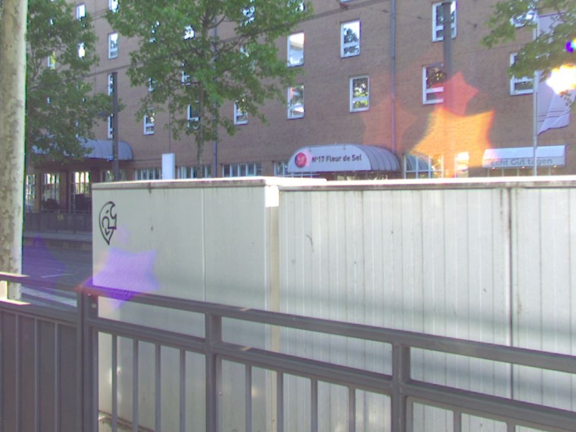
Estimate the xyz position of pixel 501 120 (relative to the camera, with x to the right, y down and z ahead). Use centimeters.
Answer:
(890, -396, 2873)

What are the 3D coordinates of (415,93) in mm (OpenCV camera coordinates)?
(5813, -5517, 30943)

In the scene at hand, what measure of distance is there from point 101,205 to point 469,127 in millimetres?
28069

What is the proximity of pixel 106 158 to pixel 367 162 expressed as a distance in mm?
11582

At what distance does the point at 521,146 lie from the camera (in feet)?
92.8

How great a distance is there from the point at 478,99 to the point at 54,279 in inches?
846

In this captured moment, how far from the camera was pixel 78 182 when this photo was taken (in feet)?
154

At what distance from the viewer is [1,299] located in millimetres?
9290

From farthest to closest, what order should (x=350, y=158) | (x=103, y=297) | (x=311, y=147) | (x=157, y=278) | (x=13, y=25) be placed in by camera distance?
(x=311, y=147)
(x=350, y=158)
(x=157, y=278)
(x=103, y=297)
(x=13, y=25)

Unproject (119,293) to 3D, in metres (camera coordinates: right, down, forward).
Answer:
(-2.97, 1.33, 11.29)

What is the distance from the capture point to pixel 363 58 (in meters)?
32.5

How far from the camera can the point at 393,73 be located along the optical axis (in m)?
31.6

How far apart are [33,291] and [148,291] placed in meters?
2.20

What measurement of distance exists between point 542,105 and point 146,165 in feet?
85.5

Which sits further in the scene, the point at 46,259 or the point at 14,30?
the point at 46,259

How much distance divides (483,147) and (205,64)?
1434cm

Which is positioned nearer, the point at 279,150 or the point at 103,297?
the point at 103,297

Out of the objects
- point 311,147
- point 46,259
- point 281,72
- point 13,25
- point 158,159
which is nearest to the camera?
point 13,25

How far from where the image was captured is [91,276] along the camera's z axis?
14.0 meters

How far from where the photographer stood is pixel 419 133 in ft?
101

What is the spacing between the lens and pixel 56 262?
17.6 m

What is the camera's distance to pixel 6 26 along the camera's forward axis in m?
3.97

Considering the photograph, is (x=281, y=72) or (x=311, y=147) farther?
(x=311, y=147)
